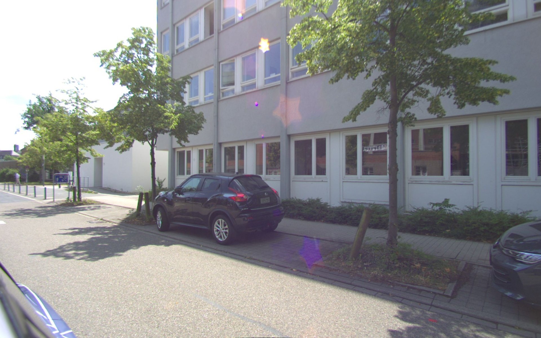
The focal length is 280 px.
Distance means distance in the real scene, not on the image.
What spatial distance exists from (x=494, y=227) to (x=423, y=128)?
145 inches

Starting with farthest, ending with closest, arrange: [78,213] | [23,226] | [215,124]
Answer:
1. [215,124]
2. [78,213]
3. [23,226]

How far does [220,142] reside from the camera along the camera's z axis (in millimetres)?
14930

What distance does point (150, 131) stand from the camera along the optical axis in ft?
31.0

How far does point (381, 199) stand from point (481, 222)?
354cm

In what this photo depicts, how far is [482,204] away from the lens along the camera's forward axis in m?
7.85

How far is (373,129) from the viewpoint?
9826mm

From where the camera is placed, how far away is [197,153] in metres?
16.6

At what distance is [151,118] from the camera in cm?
866

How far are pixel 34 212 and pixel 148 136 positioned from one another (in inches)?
291

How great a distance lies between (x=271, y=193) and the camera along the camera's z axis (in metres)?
6.51

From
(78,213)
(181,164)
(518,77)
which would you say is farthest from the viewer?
(181,164)

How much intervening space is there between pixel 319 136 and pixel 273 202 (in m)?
5.50

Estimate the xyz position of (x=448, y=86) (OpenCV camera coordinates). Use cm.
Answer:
(333, -144, 513)

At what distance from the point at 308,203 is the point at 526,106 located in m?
6.26

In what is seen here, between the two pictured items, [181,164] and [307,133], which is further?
[181,164]

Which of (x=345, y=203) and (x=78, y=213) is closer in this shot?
(x=345, y=203)

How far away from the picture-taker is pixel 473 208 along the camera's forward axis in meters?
7.96

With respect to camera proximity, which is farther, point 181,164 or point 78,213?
point 181,164

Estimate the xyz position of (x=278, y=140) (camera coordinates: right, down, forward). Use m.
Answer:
(0.54, -1.22, 12.58)

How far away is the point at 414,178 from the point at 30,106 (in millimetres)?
77479

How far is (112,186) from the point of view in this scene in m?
24.9

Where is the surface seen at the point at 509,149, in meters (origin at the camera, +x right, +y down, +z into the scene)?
(6.53, -0.50, 7.56)
